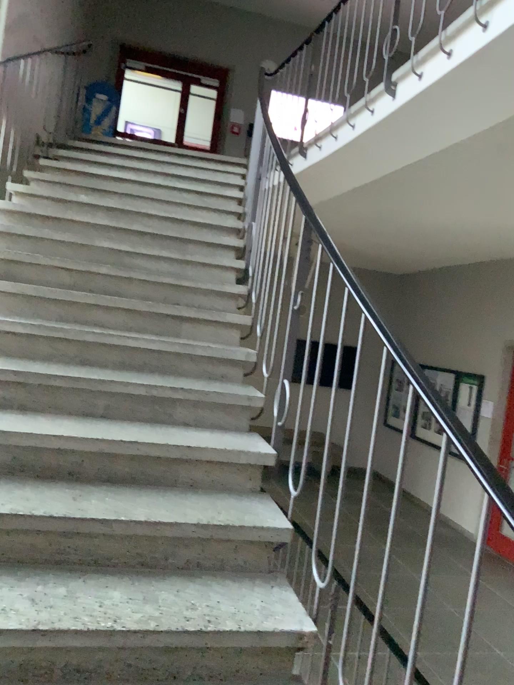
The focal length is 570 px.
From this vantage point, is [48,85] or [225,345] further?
[48,85]

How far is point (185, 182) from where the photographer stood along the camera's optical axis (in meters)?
4.74

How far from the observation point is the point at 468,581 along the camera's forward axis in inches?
42.2

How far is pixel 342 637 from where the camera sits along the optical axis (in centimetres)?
190

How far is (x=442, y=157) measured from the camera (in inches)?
143

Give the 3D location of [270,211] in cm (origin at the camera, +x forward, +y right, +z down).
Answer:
(321, 8, -69)

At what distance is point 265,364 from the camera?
260 cm

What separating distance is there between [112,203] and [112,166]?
831 millimetres

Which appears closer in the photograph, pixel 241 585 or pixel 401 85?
pixel 241 585

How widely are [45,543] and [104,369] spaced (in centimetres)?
93

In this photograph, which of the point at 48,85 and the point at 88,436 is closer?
the point at 88,436

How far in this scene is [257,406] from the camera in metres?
2.40

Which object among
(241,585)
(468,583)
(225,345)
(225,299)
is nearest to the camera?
(468,583)

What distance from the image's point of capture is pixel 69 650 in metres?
1.40

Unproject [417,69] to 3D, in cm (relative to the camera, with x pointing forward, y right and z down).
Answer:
(309, 87, -143)

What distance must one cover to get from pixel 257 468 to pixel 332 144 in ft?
9.54

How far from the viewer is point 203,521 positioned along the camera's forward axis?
1.76m

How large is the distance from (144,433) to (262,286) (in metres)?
1.12

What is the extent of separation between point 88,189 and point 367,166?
6.72 feet

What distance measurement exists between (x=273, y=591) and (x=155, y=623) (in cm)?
38

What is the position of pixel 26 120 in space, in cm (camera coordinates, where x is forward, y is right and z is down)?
(420, -168, -157)

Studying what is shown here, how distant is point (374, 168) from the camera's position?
4.12 meters

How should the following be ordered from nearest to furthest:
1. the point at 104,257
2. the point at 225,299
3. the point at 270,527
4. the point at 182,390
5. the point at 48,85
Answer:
the point at 270,527 < the point at 182,390 < the point at 225,299 < the point at 104,257 < the point at 48,85
